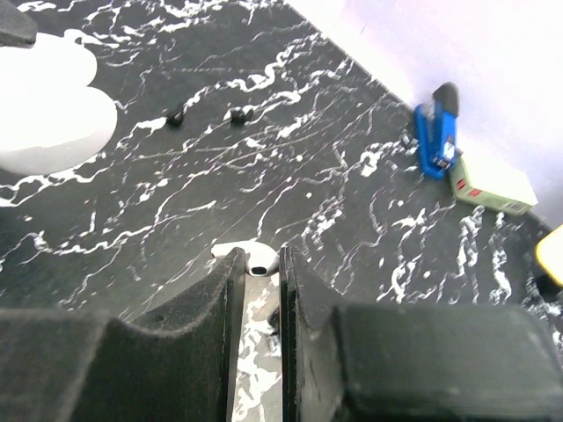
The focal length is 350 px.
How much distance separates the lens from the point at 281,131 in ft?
1.308

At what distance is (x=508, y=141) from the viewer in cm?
52.0

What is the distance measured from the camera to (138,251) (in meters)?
0.267

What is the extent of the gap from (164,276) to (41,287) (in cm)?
7.9

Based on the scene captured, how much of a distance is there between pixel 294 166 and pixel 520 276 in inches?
12.82

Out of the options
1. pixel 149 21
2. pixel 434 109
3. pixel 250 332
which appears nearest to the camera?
pixel 250 332

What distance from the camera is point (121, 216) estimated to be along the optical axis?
0.275 metres

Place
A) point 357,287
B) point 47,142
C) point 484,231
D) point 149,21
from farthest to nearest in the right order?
point 484,231 → point 149,21 → point 357,287 → point 47,142

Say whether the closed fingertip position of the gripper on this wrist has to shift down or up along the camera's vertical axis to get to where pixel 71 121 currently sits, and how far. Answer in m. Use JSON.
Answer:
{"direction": "up", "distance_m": 0.053}

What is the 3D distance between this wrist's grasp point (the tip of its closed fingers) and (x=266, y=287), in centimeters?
15.1

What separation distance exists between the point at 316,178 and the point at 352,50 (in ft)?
0.988

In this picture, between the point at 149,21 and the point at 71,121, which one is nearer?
the point at 71,121

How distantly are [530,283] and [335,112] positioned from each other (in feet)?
1.094

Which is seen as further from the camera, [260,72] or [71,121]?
[260,72]

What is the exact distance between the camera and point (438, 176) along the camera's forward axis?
0.467m

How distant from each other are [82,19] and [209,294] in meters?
0.407

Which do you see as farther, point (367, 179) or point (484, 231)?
point (484, 231)

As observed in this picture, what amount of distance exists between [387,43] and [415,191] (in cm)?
25.8

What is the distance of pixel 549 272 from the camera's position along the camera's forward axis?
1.393ft

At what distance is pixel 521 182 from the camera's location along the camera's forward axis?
48.1 cm

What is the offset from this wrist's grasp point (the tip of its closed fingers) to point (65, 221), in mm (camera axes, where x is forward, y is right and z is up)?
(107, -154, 12)

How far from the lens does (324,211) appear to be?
36.2cm

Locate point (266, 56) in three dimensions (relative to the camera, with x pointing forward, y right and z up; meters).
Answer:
(0.461, -0.022, 0.211)

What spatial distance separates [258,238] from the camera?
0.315 m

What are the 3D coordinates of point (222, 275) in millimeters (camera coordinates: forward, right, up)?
(104, -18, -18)

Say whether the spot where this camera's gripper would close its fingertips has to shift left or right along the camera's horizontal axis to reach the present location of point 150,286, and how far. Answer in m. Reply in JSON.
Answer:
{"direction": "left", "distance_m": 0.090}

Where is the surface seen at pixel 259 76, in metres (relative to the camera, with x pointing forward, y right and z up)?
(0.435, -0.028, 0.174)
